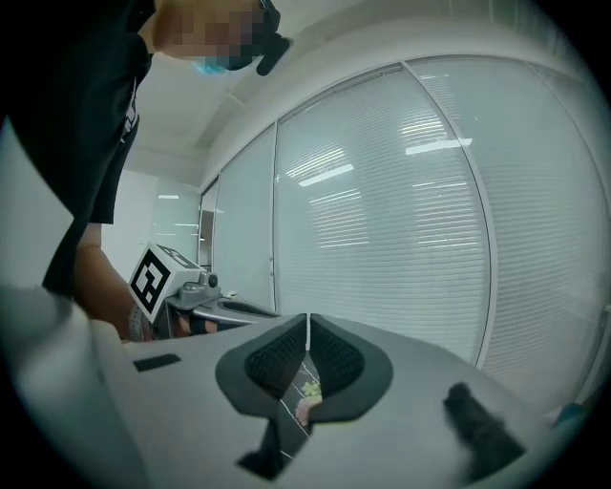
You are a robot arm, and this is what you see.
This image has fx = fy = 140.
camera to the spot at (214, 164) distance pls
Roughly 1.84 m.
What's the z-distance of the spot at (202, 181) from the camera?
Depth: 2.11 m.
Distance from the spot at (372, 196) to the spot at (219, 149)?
Somewhere around 2.44 m.
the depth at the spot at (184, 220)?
It's about 2.01 m away.
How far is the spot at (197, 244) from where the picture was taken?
About 2.14 m from the camera.
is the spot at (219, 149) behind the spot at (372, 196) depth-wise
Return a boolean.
true
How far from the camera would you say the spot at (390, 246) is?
The spot at (390, 246) sits about 0.55 m away.
